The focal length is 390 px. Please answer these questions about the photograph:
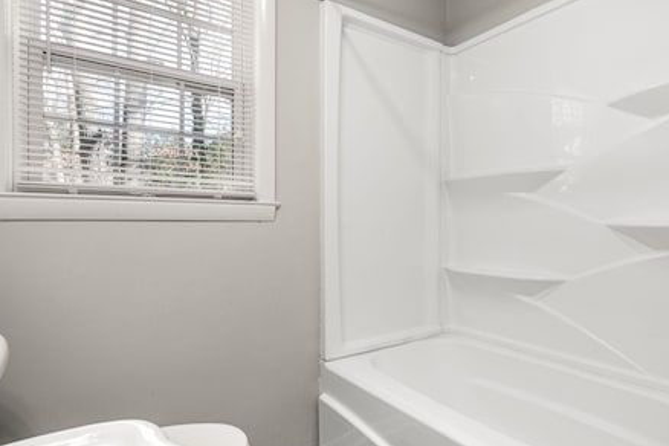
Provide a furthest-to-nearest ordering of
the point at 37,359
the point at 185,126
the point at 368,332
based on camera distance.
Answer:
1. the point at 368,332
2. the point at 185,126
3. the point at 37,359

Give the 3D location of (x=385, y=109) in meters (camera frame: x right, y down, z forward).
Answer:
(0.27, -0.58, 2.01)

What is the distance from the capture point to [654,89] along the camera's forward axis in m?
1.31

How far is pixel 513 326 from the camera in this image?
6.05ft

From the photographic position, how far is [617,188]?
146 cm

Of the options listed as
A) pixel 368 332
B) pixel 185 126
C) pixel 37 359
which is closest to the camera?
pixel 37 359

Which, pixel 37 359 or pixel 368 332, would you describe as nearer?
pixel 37 359

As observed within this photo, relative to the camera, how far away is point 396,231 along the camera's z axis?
2.04 metres

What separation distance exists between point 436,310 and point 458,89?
1.25 m

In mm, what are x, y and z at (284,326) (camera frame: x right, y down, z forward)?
(-202, 446, 1739)

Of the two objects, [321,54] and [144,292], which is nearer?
[144,292]

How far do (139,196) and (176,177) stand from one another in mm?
139

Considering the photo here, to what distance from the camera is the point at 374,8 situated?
1978mm

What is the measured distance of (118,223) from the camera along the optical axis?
1.43m

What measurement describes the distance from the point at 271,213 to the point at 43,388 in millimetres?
917

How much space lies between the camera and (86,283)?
4.57 feet

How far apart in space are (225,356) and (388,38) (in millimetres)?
1690

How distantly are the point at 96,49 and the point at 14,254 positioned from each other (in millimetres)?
704

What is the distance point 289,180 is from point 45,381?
1.06 meters

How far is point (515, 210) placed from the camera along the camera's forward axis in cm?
185

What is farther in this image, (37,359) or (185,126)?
(185,126)

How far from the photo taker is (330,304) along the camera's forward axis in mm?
1807

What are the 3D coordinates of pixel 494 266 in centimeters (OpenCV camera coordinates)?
(83, 22, 195)
